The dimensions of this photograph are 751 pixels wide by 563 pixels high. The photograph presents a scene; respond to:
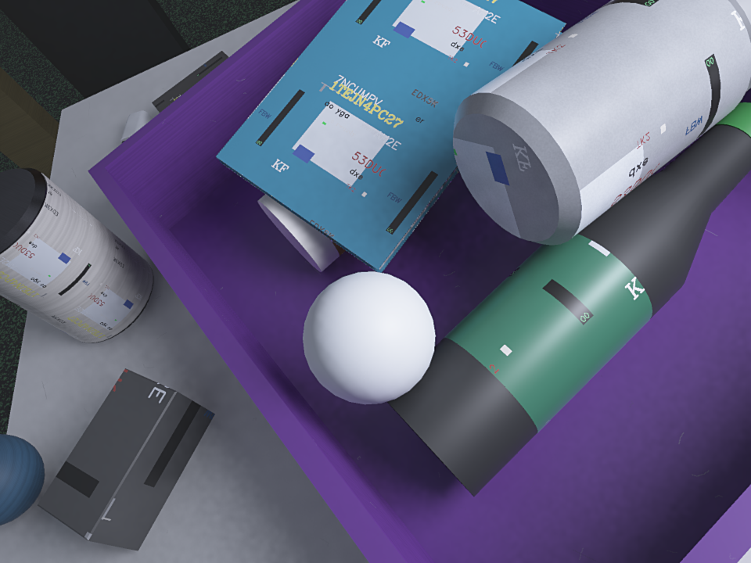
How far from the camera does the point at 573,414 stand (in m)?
0.280

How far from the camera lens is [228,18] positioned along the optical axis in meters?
2.376

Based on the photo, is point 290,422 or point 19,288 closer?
point 290,422

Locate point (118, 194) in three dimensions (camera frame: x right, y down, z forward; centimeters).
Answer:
(-16.4, -5.6, 36.8)

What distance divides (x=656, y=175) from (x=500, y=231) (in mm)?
94

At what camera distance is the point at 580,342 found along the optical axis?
9.66 inches

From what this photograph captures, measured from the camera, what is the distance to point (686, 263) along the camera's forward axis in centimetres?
25.9

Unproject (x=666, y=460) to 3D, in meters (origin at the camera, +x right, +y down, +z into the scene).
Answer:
(0.130, 0.080, 0.257)

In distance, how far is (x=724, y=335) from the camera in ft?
0.906

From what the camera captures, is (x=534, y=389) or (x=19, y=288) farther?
(x=19, y=288)

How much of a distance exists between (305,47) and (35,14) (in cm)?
157.2

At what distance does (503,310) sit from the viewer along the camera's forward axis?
0.255m

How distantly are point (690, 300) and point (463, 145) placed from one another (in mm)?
142

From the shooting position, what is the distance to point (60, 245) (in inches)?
13.62

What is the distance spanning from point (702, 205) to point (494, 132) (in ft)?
0.373

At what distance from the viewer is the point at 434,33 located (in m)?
0.339

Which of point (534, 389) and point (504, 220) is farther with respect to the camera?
point (504, 220)
